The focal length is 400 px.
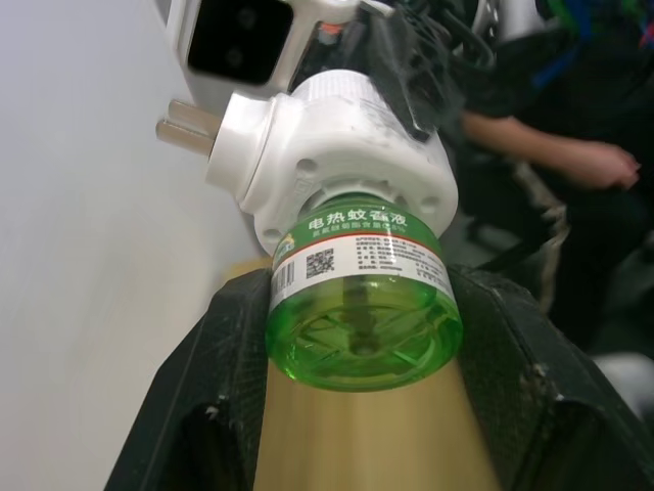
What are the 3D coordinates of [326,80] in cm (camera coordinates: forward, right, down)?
(11.7, 0.0, -4.8)

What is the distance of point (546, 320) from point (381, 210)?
0.038 m

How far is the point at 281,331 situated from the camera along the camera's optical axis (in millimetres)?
80

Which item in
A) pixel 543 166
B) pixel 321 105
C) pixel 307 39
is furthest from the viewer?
pixel 543 166

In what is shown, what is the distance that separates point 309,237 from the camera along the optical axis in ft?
0.285

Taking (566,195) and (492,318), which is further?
(566,195)

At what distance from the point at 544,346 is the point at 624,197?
1.057 meters

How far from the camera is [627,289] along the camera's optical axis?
2.945 ft

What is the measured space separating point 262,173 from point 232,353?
0.182 feet

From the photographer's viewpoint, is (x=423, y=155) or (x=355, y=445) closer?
(x=423, y=155)

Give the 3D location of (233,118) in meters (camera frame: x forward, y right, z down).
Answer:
(0.105, -0.025, -0.033)

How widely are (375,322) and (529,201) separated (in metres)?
1.066

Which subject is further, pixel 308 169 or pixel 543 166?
pixel 543 166

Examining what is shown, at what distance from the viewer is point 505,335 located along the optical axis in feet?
0.222

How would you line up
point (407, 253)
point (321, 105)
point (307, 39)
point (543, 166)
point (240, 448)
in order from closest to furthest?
point (240, 448)
point (407, 253)
point (321, 105)
point (307, 39)
point (543, 166)

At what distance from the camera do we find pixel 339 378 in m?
0.091

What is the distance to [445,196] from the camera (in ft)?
0.364

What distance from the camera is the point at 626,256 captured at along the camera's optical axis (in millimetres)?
927

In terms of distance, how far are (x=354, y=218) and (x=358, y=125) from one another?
0.029 metres

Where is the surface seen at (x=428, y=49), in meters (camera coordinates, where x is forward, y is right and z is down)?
(0.125, 0.032, -0.061)

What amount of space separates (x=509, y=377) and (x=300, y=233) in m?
0.049

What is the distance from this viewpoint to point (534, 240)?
3.195 feet

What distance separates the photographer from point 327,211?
0.294 feet
